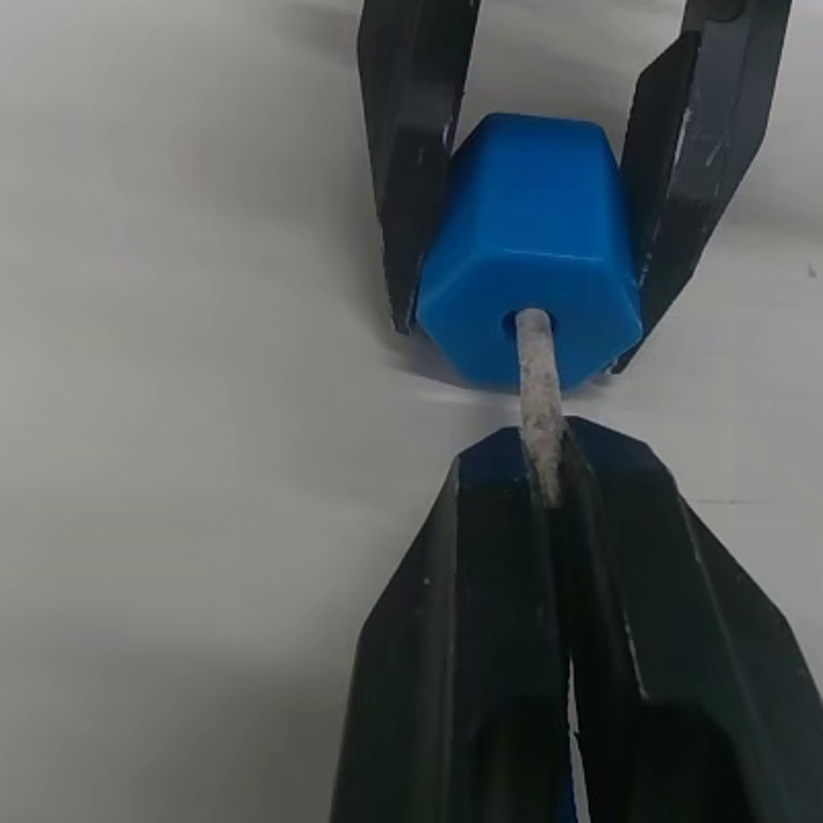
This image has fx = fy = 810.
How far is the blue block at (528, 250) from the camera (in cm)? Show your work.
Actual span ≈ 2.7 cm
Opposite edges: (428, 248), (629, 253)
Span in the image = √((629 - 428)² + (253 - 248)²) = 201 px
Depth = focal length · actual span / span in the image = 810 · 2.7 / 201 = 10.9 cm
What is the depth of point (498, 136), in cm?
11.6
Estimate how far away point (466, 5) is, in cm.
10.5
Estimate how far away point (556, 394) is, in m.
0.091
